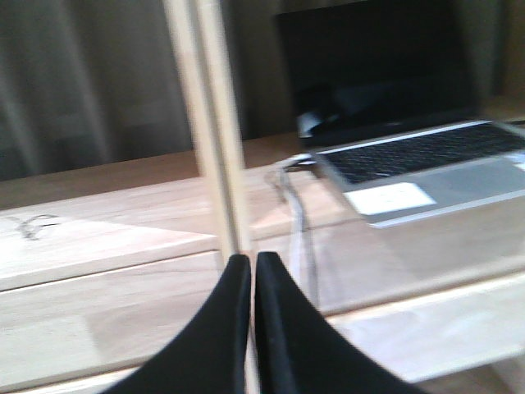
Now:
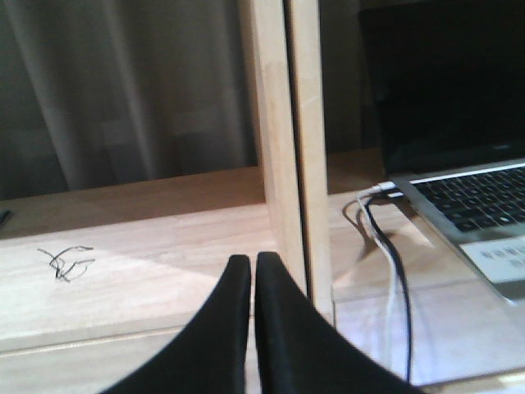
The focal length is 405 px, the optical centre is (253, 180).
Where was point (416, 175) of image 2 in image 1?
[325, 147]
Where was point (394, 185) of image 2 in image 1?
[308, 155]
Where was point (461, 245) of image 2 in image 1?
[347, 193]
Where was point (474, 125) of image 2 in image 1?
[371, 107]
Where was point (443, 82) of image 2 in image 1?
[345, 73]
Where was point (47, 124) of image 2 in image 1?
[10, 117]
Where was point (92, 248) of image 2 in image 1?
[56, 215]
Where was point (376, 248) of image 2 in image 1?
[288, 201]
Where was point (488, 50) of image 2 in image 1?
[380, 46]
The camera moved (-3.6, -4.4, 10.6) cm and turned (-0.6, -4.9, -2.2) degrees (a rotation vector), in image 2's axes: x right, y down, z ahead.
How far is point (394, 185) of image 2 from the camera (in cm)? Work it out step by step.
Match in image 1: (308, 155)
Lens distortion: small
With the camera's turn undone = (308, 155) rotated by (0.6, 4.9, 2.2) degrees = (345, 153)
Shift in x = 345 − 394 = -49 px
Pixels from centre = 345 − 253 = 92 px
Depth = (focal length × move right − pixels from centre × move ahead) ÷ shift = (405 × (-3.6) − 92 × 10.6) ÷ (-49) = (-1458 − 975.2) ÷ (-49) = -2433.2 ÷ (-49) = 49.7 cm
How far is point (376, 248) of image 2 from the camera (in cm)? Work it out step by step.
Match in image 1: (288, 201)
Lens distortion: small
With the camera's turn undone = (288, 201) rotated by (0.6, 4.9, 2.2) degrees = (322, 199)
Shift in x = 322 − 376 = -54 px
Pixels from centre = 322 − 253 = 69 px
Depth = (focal length × move right − pixels from centre × move ahead) ÷ shift = (405 × (-3.6) − 69 × 10.6) ÷ (-54) = (-1458 − 731.4) ÷ (-54) = -2189.4 ÷ (-54) = 40.5 cm
